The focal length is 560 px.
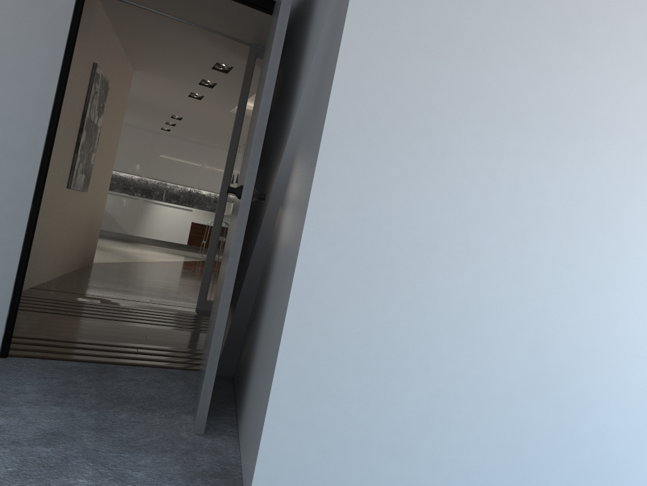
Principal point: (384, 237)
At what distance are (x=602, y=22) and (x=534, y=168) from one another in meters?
0.59

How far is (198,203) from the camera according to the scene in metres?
13.4

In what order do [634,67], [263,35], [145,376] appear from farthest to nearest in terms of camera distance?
1. [263,35]
2. [145,376]
3. [634,67]

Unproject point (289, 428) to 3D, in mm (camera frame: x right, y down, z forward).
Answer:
(-287, 574, 1677)

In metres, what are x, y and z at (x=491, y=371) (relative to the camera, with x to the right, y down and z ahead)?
(0.36, 0.45, 1.89)

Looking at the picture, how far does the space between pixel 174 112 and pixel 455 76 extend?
8738 mm

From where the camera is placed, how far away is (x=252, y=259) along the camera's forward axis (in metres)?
2.61

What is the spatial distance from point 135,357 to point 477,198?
2237mm

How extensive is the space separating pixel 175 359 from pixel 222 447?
4.14 feet

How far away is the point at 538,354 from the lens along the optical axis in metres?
1.94

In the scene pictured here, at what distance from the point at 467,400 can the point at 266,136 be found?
180cm

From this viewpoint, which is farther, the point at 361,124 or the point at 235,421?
the point at 235,421

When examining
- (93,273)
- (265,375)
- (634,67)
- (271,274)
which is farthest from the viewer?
(93,273)

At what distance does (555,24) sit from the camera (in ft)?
6.29

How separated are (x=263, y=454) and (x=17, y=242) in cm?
176

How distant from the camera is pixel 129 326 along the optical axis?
151 inches

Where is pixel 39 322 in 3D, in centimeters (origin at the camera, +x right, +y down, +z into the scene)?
(-214, 53, 345)

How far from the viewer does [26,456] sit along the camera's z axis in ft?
5.65

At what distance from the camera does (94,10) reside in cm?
472

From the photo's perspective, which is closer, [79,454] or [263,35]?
[79,454]

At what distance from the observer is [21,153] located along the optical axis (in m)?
2.58

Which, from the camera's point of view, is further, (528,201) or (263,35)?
(263,35)

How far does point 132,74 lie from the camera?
7055mm
